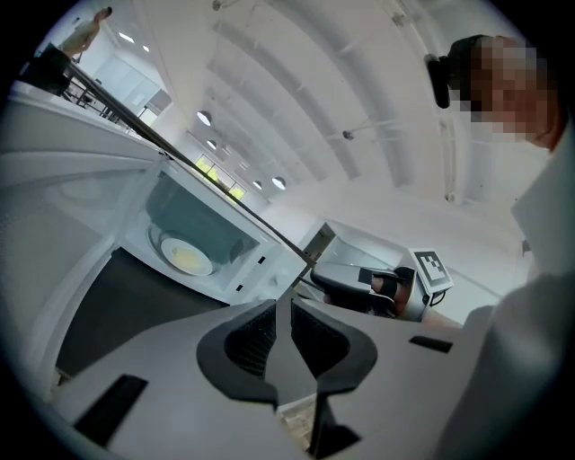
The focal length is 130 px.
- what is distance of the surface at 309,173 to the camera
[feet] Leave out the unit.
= 17.0
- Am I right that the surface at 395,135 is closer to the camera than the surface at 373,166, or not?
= yes
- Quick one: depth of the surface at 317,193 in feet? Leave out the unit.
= 16.4
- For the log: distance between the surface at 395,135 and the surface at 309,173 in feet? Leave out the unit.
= 11.8
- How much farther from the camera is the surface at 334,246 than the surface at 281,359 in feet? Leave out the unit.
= 16.3
